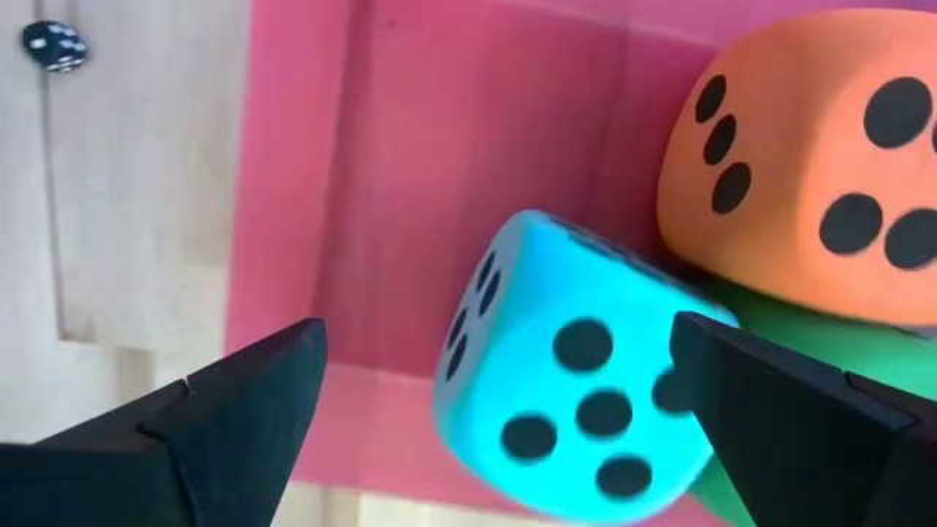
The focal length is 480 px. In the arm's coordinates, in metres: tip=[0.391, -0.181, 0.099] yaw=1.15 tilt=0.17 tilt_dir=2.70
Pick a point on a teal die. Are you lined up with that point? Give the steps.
Teal die: pixel (577, 388)
Where the gripper would land: (502, 307)
Error right in the picture ≈ 0.021 m
Error up in the picture ≈ -0.022 m
Picture right, in the arm's axes = (cos(yaw), sin(yaw)) = (cos(1.15), sin(1.15)) = (0.408, 0.913)
Picture up, in the arm's axes = (-sin(yaw), cos(yaw)) = (-0.913, 0.408)
Move = error right × picture right + error up × picture up = 0.021 × (0.408, 0.913) + (-0.022) × (-0.913, 0.408) = (0.029, 0.010) m
New position = tip + move = (0.391, -0.181) + (0.029, 0.010) = (0.420, -0.171) m
Distance to move = √(0.029² + 0.010²) = 0.031 m
Lined up (within 0.02 m)? 0.031 ≥ 0.02, so no
